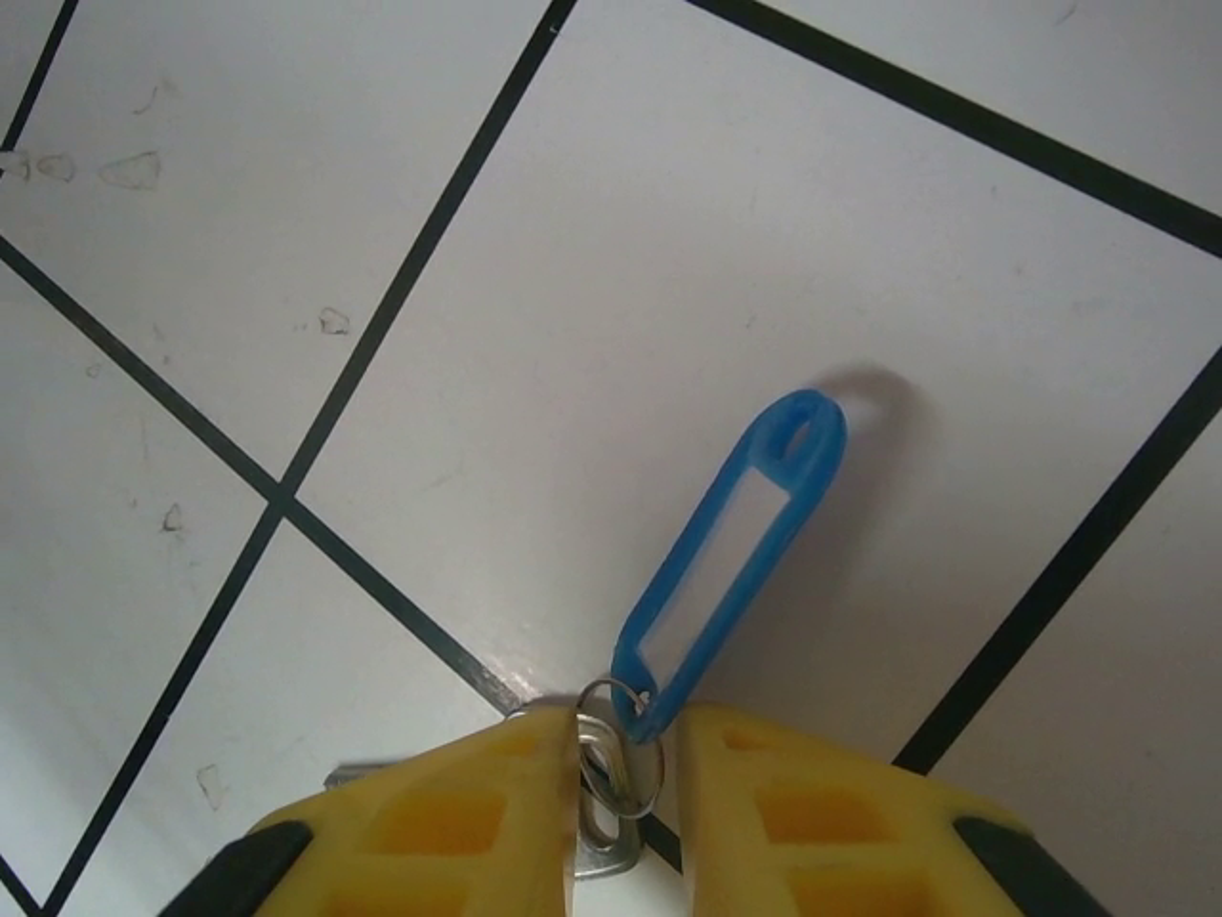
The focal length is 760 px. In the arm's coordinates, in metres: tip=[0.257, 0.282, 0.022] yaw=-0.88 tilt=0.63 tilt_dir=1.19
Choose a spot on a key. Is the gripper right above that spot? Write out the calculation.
Key: at (736, 554)
Where the gripper would land: (654, 722)
Gap right in the picture ≈ 0.013 m
Gap up in the picture ≈ 0.023 m
Picture right, in the arm's axes = (cos(yaw), sin(yaw)) = (cos(-0.88), sin(-0.88)) = (0.637, -0.771)
Picture up, in the arm's axes = (-sin(yaw), cos(yaw)) = (0.771, 0.637)
Move = gap right * picture right + gap up * picture up = 0.013 * (0.637, -0.771) + 0.023 * (0.771, 0.637) = (0.026, 0.005) m
Goal = tip + move = (0.257, 0.282) + (0.026, 0.005) = (0.283, 0.287) m
Length of the move = sqrt(0.026^2 + 0.005^2) = 0.026 m
Lined up (within 0.02 m)? 0.026 >= 0.02, so no
